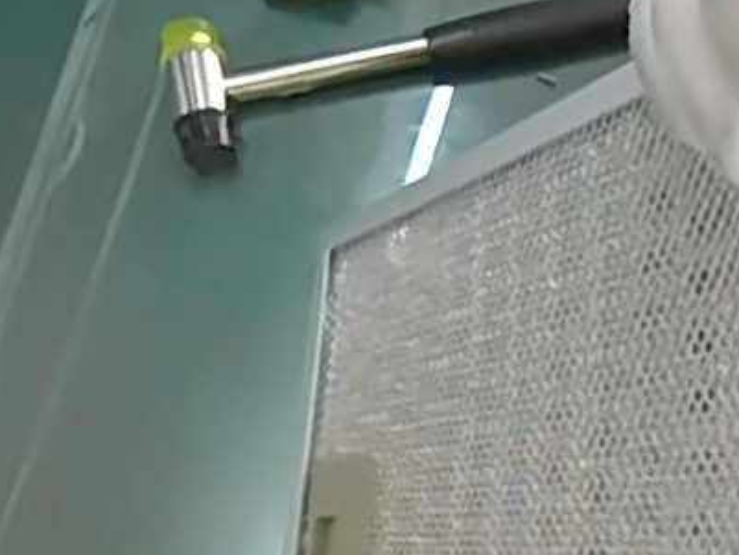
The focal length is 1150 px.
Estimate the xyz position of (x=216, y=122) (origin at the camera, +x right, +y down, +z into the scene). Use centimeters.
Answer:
(-6.2, -6.3, 48.5)

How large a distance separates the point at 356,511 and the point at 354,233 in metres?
0.11

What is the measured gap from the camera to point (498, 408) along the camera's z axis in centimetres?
35.6

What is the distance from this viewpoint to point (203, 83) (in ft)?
1.62

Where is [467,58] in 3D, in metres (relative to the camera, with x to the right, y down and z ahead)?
(0.044, -0.095, 0.505)

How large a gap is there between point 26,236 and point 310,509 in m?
0.69

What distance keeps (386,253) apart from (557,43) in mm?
134

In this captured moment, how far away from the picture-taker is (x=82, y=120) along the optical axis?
3.552 feet

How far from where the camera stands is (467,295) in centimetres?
38.1

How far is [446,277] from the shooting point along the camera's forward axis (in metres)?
0.39

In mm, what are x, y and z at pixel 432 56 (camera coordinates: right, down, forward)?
(28, -96, 505)

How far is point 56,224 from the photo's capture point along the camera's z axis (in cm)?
109.1

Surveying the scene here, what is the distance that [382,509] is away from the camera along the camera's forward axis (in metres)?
0.40

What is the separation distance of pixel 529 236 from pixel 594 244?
0.03 meters

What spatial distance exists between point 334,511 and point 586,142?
0.580 ft

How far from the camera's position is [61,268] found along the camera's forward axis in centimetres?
109.4

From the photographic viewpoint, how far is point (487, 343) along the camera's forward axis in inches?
14.47
